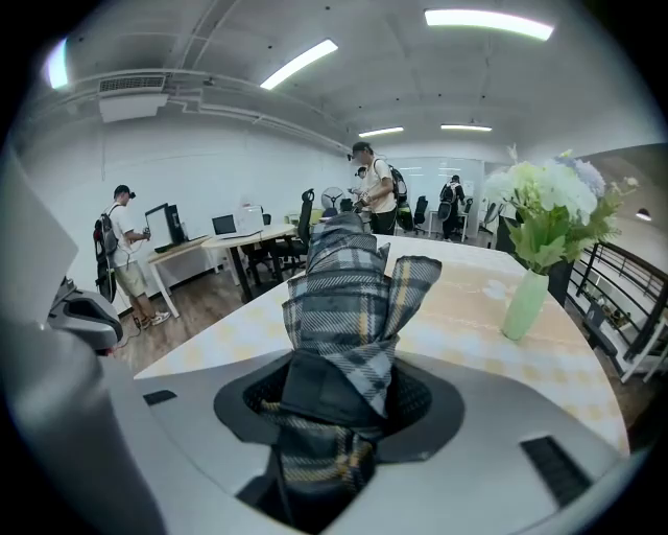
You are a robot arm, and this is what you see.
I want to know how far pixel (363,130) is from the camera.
466cm.

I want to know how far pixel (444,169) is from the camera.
427cm.

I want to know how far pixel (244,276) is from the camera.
161cm.

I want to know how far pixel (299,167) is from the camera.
416cm.

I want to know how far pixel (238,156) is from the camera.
275cm.

